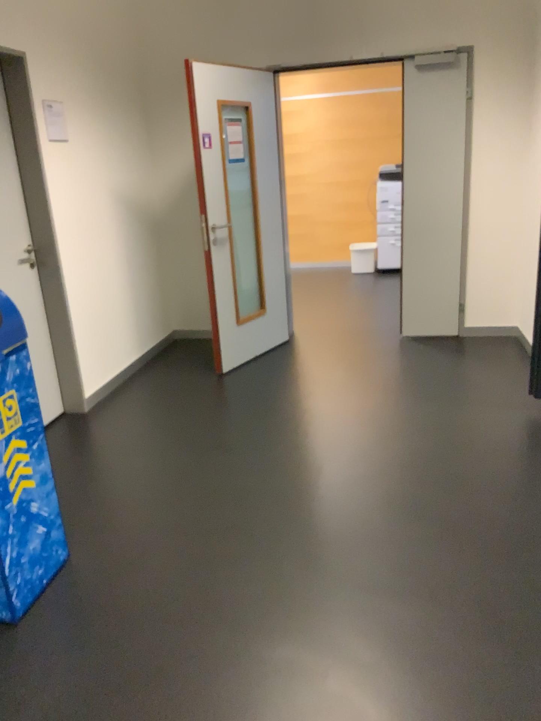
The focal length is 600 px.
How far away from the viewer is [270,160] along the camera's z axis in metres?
4.45

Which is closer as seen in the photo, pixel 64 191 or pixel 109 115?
pixel 64 191

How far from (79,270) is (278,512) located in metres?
2.01

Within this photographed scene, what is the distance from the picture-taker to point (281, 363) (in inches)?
171

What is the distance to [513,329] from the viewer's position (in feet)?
15.2

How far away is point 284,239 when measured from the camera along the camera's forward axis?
4.84 m

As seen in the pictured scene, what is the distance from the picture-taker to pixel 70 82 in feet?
11.7

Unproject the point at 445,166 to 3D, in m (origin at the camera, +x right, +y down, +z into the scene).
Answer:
(1.27, -1.35, 4.38)

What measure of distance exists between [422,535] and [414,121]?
10.2 feet

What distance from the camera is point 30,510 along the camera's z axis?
6.66 ft

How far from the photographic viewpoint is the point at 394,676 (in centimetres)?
168

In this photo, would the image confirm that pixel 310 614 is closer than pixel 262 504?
Yes

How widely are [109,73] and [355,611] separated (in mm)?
3725

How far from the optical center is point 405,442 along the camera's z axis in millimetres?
3016

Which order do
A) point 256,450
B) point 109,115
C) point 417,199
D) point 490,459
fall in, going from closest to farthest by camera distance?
point 490,459
point 256,450
point 109,115
point 417,199

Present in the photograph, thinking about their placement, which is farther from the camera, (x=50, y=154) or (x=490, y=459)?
(x=50, y=154)

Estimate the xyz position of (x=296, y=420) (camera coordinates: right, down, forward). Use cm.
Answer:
(15, 38, 340)

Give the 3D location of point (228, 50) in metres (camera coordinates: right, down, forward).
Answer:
(-0.30, -2.22, 4.45)

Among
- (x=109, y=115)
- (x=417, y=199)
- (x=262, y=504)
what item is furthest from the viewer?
(x=417, y=199)

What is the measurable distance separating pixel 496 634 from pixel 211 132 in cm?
322

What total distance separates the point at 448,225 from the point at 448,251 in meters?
0.19

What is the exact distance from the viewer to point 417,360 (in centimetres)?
420

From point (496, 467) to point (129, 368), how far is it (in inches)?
104
